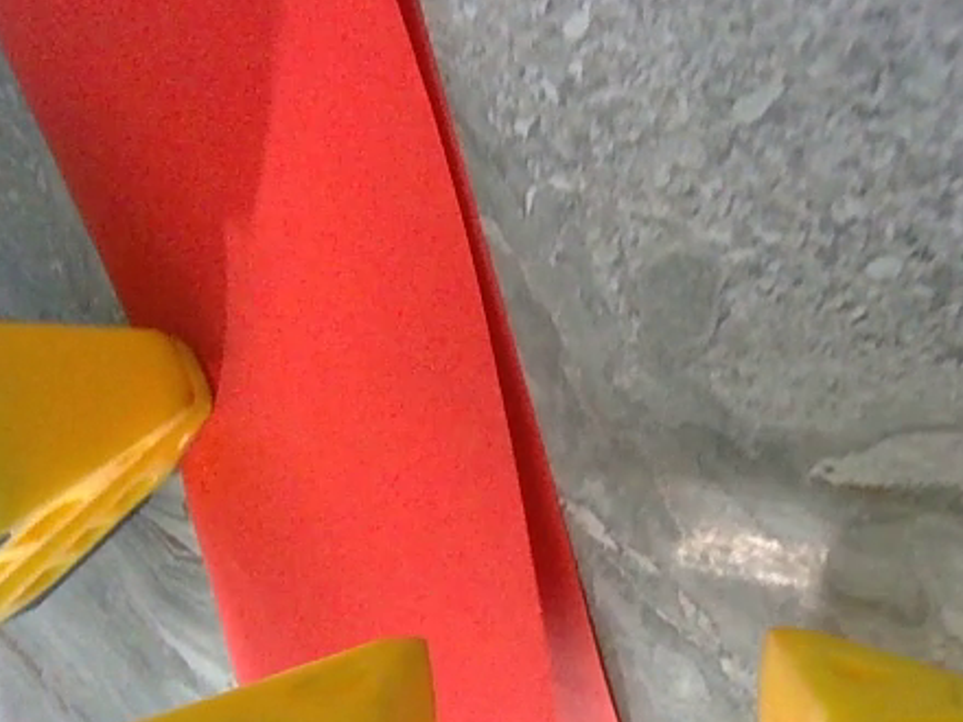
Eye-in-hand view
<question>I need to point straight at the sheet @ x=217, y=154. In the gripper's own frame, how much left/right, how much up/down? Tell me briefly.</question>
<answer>Move 2.4 inches to the left and 1.7 inches up.</answer>
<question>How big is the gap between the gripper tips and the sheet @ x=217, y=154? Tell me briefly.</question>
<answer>I estimate 4.0 inches.</answer>
